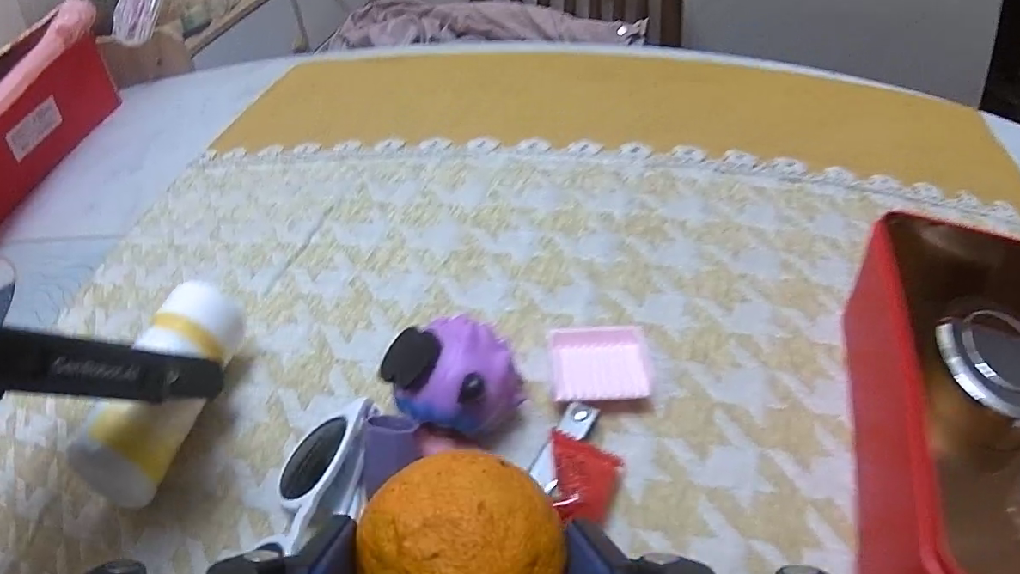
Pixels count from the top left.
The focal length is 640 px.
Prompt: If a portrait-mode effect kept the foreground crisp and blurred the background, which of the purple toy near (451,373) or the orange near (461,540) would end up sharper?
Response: The orange

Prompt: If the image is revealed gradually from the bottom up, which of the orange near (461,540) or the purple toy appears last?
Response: The purple toy

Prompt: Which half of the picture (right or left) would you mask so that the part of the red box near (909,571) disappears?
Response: Right

